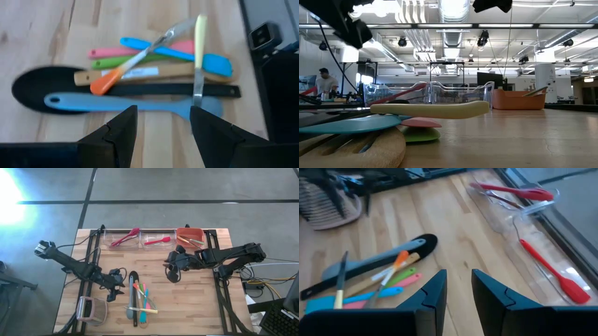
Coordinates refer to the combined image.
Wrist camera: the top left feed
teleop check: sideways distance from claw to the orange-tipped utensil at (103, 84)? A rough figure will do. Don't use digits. Eight centimetres to the left.
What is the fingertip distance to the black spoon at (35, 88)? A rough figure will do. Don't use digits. Eighteen centimetres.
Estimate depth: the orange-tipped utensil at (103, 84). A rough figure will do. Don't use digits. Twenty-two centimetres.
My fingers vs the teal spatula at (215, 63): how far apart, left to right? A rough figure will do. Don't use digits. Eleven centimetres to the right.
